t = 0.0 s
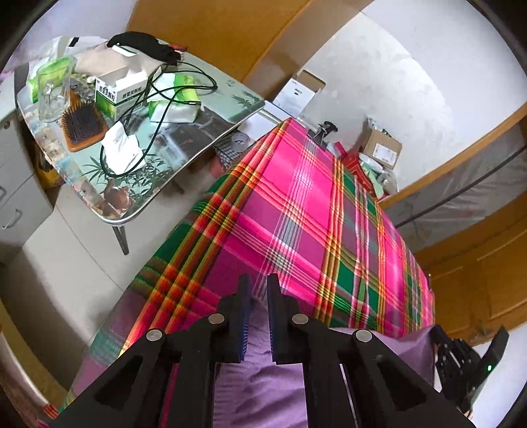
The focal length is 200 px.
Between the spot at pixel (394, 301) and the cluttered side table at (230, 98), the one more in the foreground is the spot at pixel (394, 301).
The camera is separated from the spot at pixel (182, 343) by 6.3 cm.
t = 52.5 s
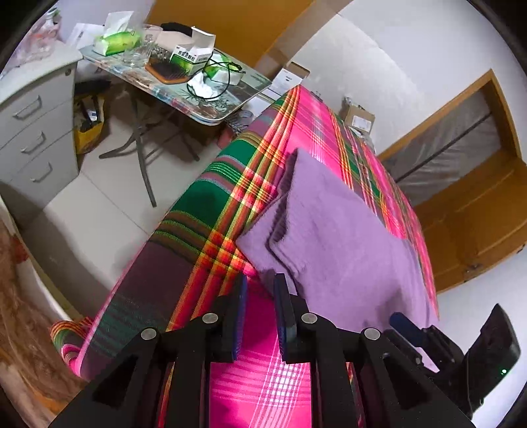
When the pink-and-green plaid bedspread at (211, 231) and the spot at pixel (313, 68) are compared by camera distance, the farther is the spot at pixel (313, 68).
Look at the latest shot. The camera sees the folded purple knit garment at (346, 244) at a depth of 19.6 cm.
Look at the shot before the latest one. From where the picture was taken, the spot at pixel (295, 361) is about 6.5 cm away.
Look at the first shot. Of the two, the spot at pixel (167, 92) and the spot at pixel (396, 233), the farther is the spot at pixel (396, 233).
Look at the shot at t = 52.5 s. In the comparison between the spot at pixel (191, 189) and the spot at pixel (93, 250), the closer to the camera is the spot at pixel (191, 189).
